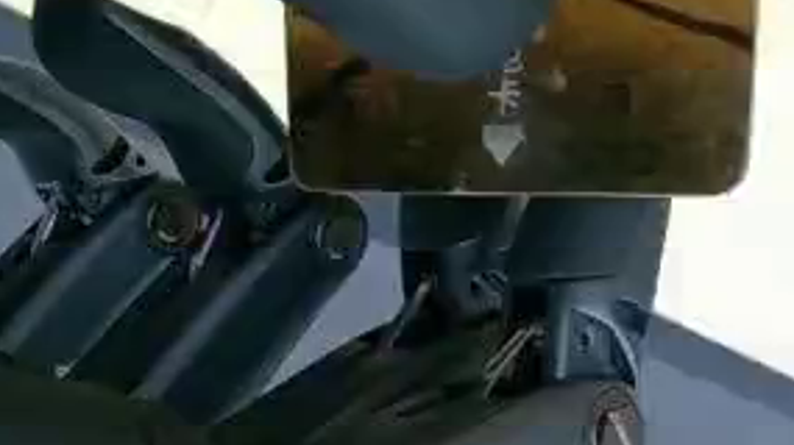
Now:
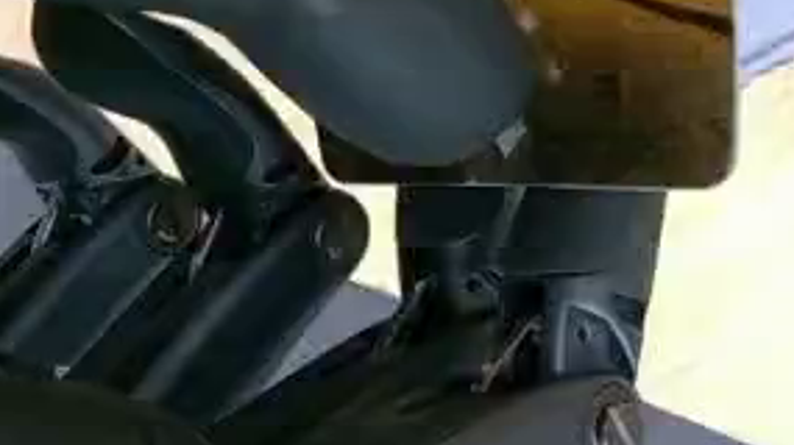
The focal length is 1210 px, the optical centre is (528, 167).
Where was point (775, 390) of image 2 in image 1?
[769, 303]
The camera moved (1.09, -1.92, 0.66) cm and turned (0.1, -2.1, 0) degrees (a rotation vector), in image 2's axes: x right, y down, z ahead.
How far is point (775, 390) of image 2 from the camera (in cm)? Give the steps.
Match in image 1: (769, 303)
Lens distortion: small
Without the rotation = (769, 303) rotated by (-0.1, 2.1, 0) degrees = (816, 306)
Disparity in y = 306 - 390 = -84 px
Pixels from centre = 306 - 167 = 139 px
Depth = (focal length * move down - pixels from centre * move ahead) / disparity = (1210 * (-1.92) - 139 * 0.66) / (-84) = (-2323.2 - 91.74) / (-84) = -2414.94 / (-84) = 28.7 cm
